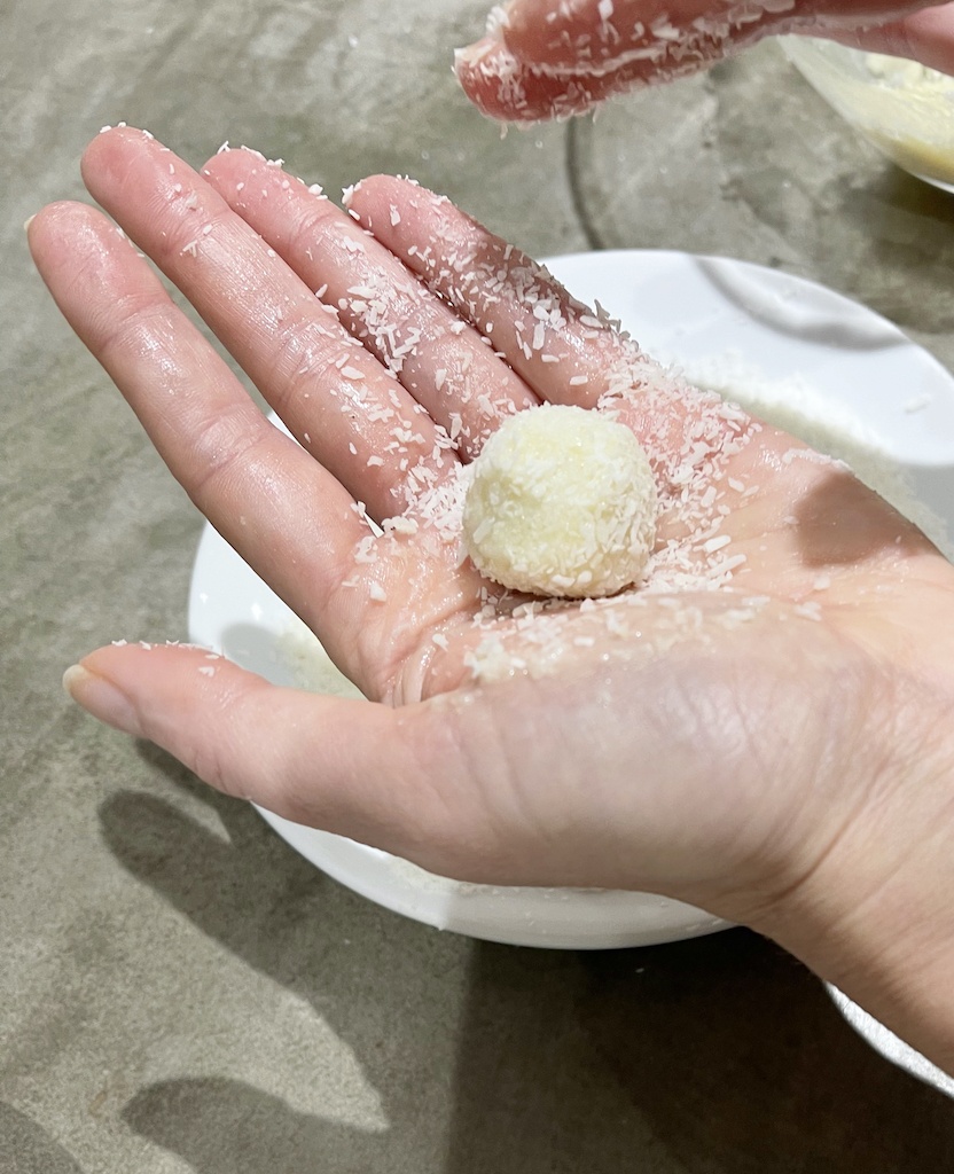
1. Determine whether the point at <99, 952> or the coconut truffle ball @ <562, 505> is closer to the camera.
coconut truffle ball @ <562, 505>
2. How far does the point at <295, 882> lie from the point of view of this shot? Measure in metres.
0.256
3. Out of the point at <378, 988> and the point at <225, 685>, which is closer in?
point at <225, 685>
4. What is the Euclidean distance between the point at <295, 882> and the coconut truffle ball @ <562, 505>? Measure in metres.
0.093
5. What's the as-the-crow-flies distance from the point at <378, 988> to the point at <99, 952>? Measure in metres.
0.052
